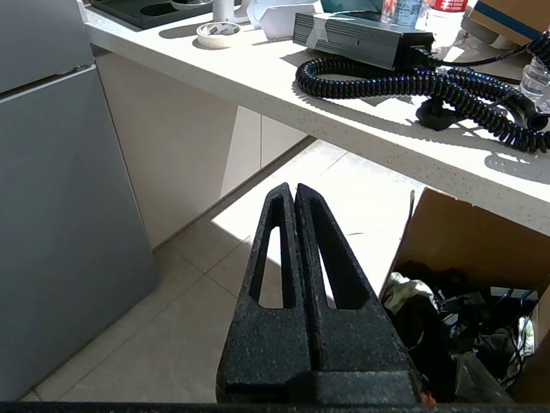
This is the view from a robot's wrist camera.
Compared to the spot at pixel 34,311, how much farther from the lens is the spot at pixel 458,293, in centimeters?
20.2
What distance separates the spot at pixel 535,75 from the camera, in centimeters?
49.6
Is the spot at pixel 213,200 or is the spot at pixel 472,376 the farther one from the camera?
spot at pixel 213,200
Tell me if the spot at pixel 440,331 is farther away than the spot at pixel 6,347. True or false?
True.
In three-dimensional space, how far apart are the spot at pixel 213,200 and the spot at pixel 472,376, in centimeters?
93.0
